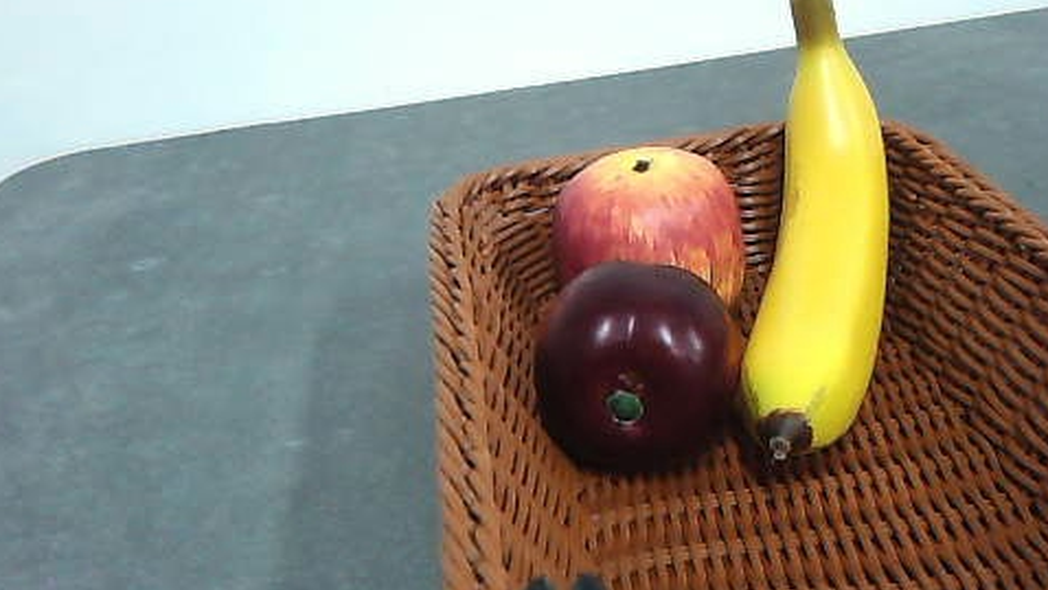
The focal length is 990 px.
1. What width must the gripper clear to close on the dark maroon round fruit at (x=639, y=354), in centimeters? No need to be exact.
6 cm.
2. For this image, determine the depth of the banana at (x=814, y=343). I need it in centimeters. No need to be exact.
30 cm.
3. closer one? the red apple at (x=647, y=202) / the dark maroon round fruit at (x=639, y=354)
The dark maroon round fruit.
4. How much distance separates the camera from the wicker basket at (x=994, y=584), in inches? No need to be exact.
11 in.
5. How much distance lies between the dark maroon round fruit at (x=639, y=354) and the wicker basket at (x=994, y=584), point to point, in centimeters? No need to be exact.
11 cm.
